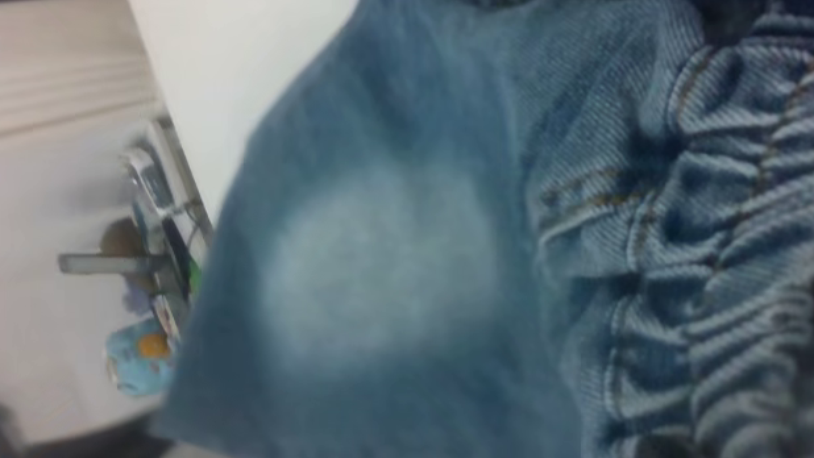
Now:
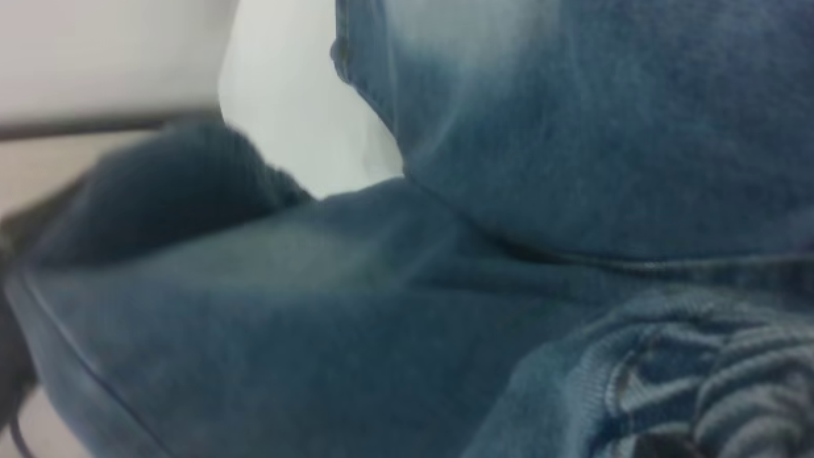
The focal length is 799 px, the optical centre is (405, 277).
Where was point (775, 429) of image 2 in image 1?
moved
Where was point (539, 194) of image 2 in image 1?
out of view
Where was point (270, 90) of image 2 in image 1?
out of view
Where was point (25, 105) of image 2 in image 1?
out of view
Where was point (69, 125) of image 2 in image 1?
out of view
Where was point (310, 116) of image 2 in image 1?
out of view
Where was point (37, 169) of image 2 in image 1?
out of view
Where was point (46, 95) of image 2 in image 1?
out of view
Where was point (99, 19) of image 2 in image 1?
out of view
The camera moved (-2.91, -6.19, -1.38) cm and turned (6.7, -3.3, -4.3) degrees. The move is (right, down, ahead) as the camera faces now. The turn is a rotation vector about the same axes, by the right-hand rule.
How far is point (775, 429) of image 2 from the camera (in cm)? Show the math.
In image 1: it moved, so can't triangulate
Depth by eye ≈ 11.3 cm
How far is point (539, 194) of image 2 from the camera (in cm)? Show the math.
In image 1: out of view, so can't triangulate
Depth by eye ≈ 28.2 cm
